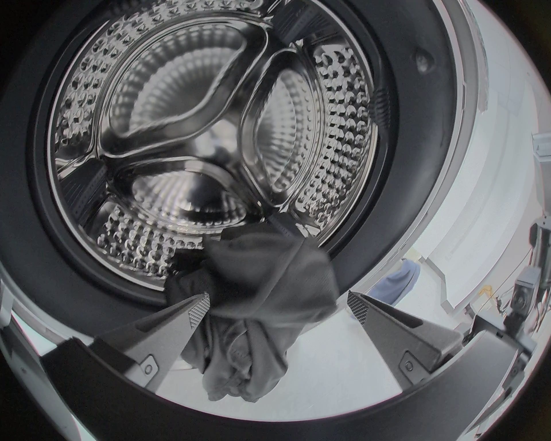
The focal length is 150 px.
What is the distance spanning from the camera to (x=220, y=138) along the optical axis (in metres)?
0.258

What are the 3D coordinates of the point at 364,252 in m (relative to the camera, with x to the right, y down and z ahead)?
(0.103, 0.037, 0.153)

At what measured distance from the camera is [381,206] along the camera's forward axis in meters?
0.134

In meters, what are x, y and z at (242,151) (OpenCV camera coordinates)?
(-0.067, -0.146, 0.294)

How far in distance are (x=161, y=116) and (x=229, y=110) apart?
128 millimetres

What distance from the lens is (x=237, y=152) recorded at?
290 mm

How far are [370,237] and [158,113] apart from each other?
0.384m

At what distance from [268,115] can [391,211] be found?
285 mm

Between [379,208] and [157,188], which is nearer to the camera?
[379,208]

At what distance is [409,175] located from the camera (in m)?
0.101

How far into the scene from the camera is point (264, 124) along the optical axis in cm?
28.1

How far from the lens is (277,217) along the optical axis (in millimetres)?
384

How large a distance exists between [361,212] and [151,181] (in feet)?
1.268

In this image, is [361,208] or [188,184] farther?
[188,184]

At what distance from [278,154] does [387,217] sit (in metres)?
0.280

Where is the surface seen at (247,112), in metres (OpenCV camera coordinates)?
(-0.053, -0.209, 0.245)

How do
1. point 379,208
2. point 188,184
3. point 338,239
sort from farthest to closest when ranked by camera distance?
point 188,184 > point 338,239 > point 379,208

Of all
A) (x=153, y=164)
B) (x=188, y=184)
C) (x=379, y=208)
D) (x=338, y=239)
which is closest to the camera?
(x=379, y=208)

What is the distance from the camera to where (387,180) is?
0.123 metres

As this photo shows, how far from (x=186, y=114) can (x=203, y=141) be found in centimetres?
6.1

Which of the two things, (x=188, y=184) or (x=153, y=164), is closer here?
(x=153, y=164)

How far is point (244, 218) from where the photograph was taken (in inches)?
16.36

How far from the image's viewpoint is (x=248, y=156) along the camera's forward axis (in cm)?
30.7
